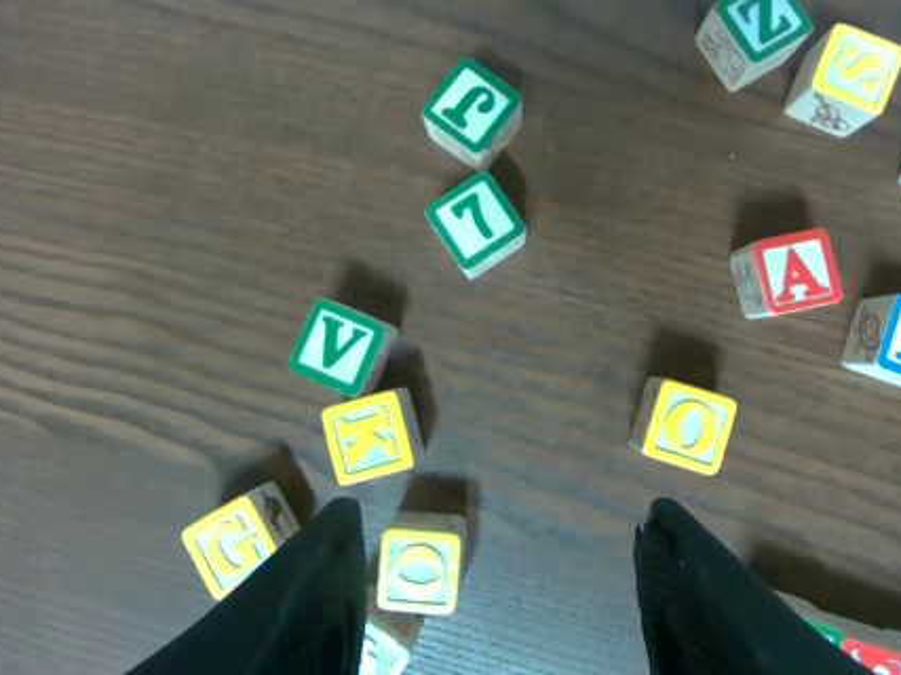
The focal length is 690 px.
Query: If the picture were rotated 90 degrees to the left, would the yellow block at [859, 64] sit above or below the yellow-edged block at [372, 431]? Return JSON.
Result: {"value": "above"}
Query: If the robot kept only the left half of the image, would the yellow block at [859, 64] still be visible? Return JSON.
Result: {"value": "no"}
